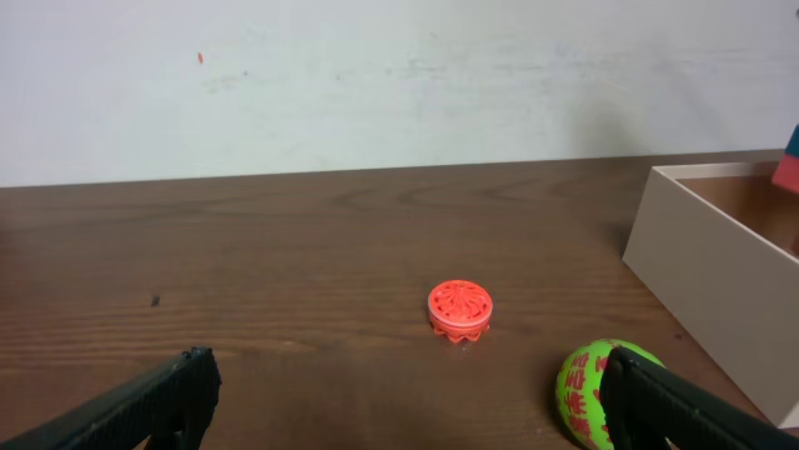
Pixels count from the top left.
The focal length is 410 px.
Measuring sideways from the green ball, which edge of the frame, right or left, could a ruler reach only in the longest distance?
left

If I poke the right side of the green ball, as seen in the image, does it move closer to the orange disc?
yes

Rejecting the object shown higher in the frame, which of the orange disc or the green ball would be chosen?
the green ball

